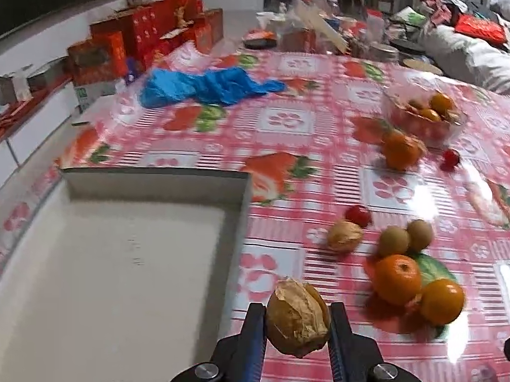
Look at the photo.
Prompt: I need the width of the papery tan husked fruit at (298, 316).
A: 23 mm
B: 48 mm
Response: A

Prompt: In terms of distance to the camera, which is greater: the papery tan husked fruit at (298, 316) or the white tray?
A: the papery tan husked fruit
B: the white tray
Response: B

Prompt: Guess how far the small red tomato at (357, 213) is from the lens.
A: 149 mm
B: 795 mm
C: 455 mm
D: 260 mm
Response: D

